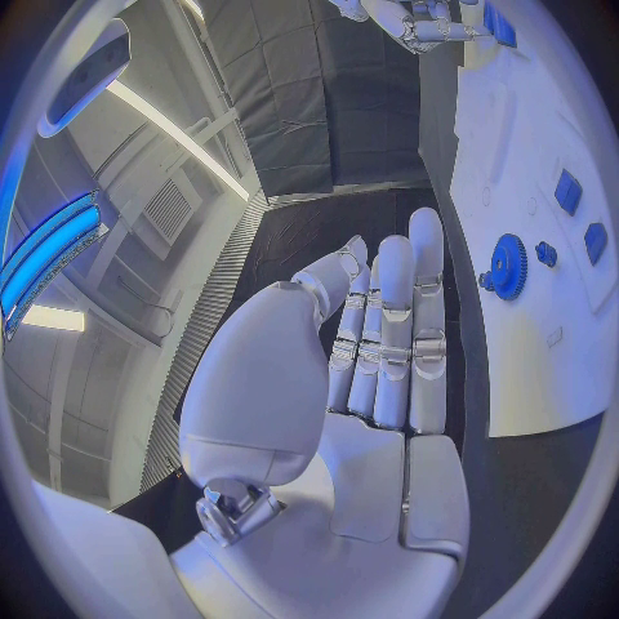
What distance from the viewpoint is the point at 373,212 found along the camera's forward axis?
882 millimetres

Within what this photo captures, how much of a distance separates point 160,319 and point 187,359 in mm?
559

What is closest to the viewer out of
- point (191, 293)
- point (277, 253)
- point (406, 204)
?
point (406, 204)

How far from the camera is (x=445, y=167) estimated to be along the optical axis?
26.2cm

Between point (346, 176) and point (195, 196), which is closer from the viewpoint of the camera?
point (346, 176)

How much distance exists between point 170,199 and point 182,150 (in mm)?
418

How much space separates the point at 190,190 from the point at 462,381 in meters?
2.318

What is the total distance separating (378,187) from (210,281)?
144.6 cm

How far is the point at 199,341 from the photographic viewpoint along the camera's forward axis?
1.193m

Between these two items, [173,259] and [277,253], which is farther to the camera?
[173,259]

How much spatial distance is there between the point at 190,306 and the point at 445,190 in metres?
1.752

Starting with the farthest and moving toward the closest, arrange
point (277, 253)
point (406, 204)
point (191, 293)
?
point (191, 293)
point (277, 253)
point (406, 204)

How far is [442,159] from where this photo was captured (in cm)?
26.7

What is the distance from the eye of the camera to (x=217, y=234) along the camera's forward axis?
5.192ft

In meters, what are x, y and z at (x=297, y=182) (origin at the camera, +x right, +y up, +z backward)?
(-0.122, 0.787, -1.206)

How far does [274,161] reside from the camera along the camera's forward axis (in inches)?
43.53

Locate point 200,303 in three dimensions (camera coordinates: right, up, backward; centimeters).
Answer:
(-97.7, 4.8, -133.6)

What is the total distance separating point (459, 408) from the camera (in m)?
0.421

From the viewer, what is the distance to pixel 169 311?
133.4 centimetres

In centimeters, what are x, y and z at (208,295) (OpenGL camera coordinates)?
(-89.4, 10.0, -133.5)

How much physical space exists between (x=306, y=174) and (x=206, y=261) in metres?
1.116

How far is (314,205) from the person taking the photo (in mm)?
1120

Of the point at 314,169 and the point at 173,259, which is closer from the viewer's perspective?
the point at 314,169
